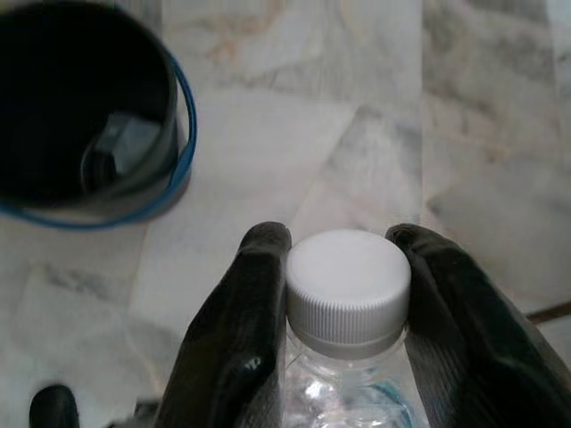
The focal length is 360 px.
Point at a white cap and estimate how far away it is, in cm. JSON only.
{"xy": [348, 275], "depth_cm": 7.8}
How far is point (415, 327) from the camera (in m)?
0.077
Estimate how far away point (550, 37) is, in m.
0.868
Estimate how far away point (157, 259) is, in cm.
71.0
